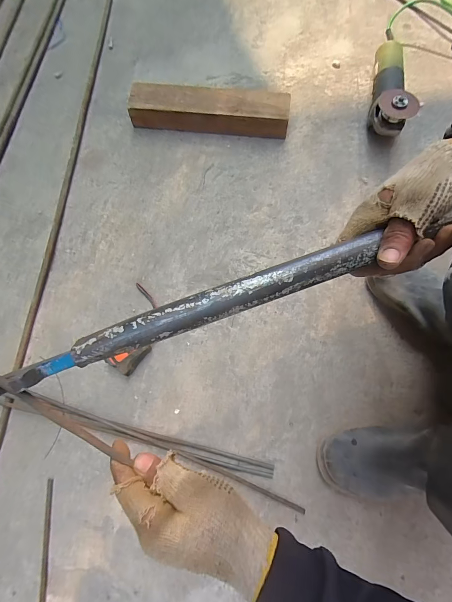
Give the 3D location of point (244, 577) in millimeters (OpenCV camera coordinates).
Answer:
(15, 216, 232)

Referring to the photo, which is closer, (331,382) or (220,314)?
(220,314)

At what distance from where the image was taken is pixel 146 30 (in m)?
0.75

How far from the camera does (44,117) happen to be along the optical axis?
27.89 inches

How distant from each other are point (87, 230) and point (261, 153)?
40.9 cm

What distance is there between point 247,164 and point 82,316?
0.47 m

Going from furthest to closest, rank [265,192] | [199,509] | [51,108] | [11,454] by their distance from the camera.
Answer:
1. [51,108]
2. [265,192]
3. [11,454]
4. [199,509]

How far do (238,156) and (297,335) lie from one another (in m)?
0.42

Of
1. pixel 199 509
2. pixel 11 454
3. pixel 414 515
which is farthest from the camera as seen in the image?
pixel 11 454

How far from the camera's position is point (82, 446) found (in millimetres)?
526

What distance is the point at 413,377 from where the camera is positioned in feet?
1.72

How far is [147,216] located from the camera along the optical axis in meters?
0.64

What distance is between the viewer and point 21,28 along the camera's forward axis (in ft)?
2.59

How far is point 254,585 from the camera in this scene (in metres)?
0.23

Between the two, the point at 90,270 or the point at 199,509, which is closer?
the point at 199,509

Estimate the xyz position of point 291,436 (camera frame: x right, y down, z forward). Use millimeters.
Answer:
(114, 231, 506)

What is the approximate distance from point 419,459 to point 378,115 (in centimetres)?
64.6

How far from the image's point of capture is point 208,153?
679 millimetres

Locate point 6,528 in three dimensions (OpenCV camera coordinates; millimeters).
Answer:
(-343, 359, 491)

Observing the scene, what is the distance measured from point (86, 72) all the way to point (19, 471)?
84.4 cm

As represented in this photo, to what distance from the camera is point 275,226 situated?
618mm

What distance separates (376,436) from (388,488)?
0.07 m

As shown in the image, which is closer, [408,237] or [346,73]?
[408,237]
